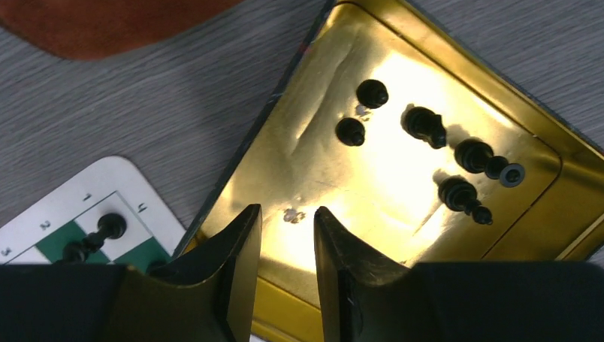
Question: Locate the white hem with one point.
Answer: not in view

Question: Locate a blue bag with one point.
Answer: can't see any blue bag

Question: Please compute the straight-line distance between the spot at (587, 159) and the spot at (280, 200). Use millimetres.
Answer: 163 mm

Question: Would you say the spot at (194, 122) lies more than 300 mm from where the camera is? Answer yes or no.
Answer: no

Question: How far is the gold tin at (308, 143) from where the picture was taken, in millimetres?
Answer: 192 mm

